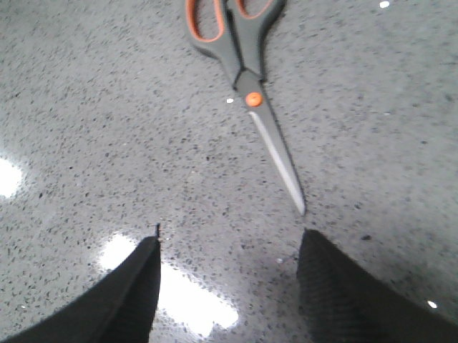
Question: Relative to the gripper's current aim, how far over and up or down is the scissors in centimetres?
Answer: 0.5 centimeters to the right / 6.2 centimeters up.

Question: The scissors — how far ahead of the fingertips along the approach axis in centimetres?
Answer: Roughly 16.2 centimeters.

